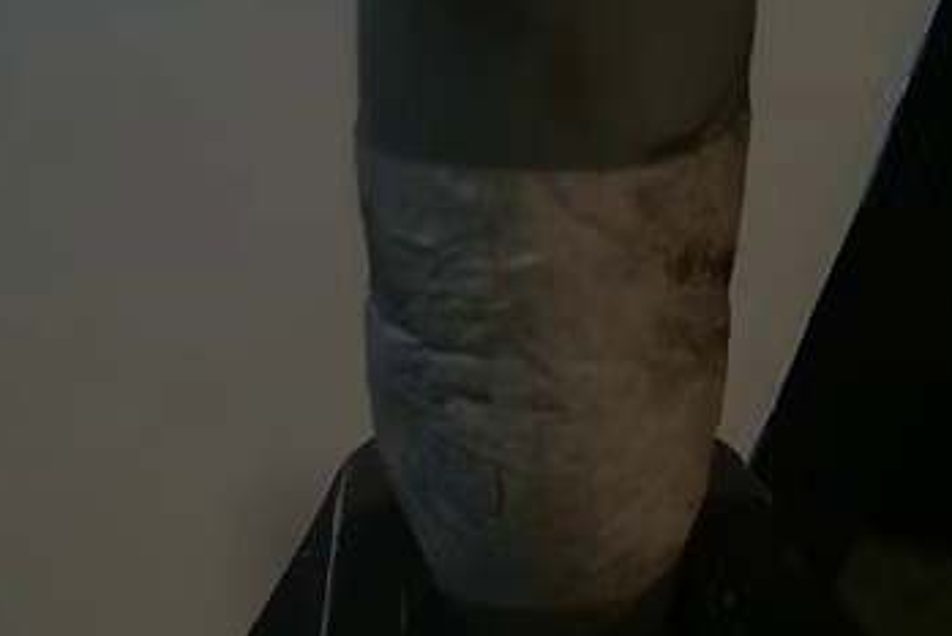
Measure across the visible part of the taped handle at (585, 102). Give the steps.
Real span ~ 2.1 cm
Edge pixels: (361, 102), (746, 102)
Span in pixels = 746 - 361 = 385 px
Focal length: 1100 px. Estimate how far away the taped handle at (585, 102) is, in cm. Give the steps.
Depth = focal length * real span / span in pixels = 1100 * 2.1 / 385 = 6.0 cm
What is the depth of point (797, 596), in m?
0.071
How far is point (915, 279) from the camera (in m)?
0.281
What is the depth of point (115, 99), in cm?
30.7
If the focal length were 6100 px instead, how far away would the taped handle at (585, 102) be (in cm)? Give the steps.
Depth = focal length * real span / span in pixels = 6100 * 2.1 / 385 = 33.3 cm
